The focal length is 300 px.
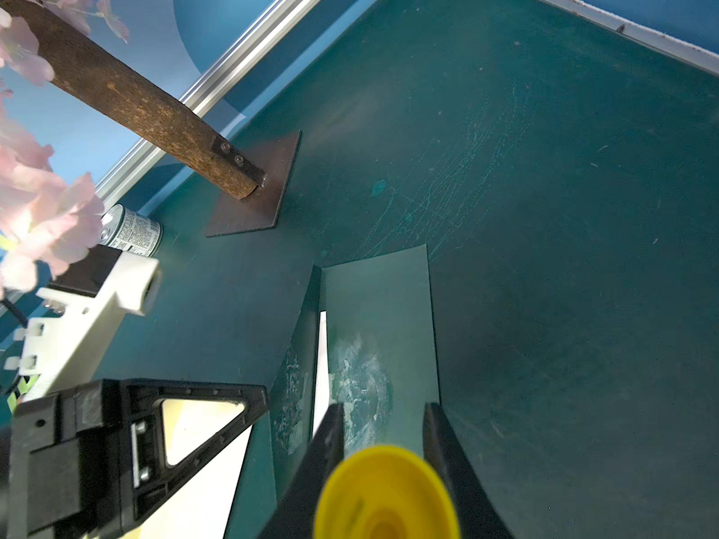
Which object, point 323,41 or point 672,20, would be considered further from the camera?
point 323,41

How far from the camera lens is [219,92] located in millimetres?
499

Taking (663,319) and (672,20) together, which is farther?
(672,20)

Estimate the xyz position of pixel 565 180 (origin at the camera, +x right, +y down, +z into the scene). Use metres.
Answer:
(0.163, -0.066, 0.227)

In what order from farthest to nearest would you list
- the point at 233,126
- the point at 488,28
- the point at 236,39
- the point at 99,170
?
1. the point at 99,170
2. the point at 233,126
3. the point at 236,39
4. the point at 488,28

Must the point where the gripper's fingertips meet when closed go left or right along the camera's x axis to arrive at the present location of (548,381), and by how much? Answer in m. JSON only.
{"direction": "right", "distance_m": 0.112}

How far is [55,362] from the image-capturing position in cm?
18.2

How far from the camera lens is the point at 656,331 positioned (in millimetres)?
173

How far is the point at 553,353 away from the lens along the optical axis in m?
0.195

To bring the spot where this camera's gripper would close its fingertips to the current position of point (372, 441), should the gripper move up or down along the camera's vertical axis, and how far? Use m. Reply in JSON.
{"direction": "down", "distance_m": 0.075}

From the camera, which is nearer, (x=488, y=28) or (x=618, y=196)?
(x=618, y=196)

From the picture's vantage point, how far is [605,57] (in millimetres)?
241

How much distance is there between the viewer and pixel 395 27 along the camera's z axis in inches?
16.10

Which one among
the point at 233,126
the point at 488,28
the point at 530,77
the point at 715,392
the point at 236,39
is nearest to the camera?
the point at 715,392

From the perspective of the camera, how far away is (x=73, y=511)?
0.149 metres

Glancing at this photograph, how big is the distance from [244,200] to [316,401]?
292mm

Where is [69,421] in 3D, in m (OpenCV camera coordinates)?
(-0.142, 0.069, 0.161)

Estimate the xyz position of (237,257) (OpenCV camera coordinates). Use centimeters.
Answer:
(-15.9, -1.7, 40.2)

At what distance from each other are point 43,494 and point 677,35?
0.468 metres

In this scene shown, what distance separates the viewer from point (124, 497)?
0.168 metres

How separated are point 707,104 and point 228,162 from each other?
0.465 m

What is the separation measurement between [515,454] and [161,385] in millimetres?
220

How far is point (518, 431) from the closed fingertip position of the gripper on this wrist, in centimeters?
14.0

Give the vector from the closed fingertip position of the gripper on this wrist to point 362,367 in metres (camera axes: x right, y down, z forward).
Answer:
(-0.006, 0.030, 0.162)

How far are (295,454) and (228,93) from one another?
52.5cm

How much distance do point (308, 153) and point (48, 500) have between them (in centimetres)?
36.1

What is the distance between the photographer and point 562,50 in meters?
0.264
